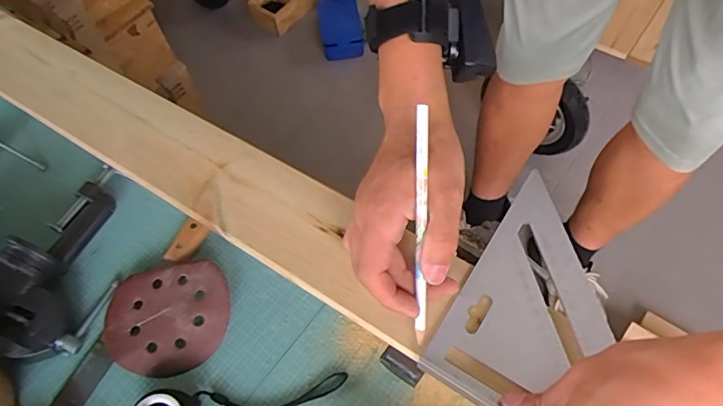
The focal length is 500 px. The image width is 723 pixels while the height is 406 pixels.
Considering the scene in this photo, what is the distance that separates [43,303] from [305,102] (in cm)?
97.9

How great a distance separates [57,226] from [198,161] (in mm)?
181

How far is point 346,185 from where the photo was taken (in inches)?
48.86

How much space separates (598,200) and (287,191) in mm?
554

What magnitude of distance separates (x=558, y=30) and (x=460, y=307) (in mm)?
408

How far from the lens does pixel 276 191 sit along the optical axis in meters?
0.427

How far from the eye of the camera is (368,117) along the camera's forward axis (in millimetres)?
1323

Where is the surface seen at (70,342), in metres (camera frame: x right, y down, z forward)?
(-0.268, 0.129, 0.457)

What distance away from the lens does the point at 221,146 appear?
17.89 inches

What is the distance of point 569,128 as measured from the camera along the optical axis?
1039 mm

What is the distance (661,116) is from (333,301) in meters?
0.479

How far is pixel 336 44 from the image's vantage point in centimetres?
132.5

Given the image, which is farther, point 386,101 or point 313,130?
point 313,130

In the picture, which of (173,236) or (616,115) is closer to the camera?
(173,236)

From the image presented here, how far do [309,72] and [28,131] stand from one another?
87.6 cm

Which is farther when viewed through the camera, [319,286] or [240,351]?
[240,351]

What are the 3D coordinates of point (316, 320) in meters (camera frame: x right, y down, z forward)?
(-0.043, 0.113, 0.477)

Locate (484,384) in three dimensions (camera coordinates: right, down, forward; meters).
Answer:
(0.082, 0.122, 0.332)

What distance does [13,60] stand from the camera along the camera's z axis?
54.6cm

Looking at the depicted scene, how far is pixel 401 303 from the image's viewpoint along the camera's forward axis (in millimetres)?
327

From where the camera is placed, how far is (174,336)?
0.456 metres

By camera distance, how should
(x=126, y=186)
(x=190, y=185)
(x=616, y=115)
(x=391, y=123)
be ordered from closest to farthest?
(x=391, y=123)
(x=190, y=185)
(x=126, y=186)
(x=616, y=115)

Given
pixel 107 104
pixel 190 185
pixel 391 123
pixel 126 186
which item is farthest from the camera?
pixel 126 186
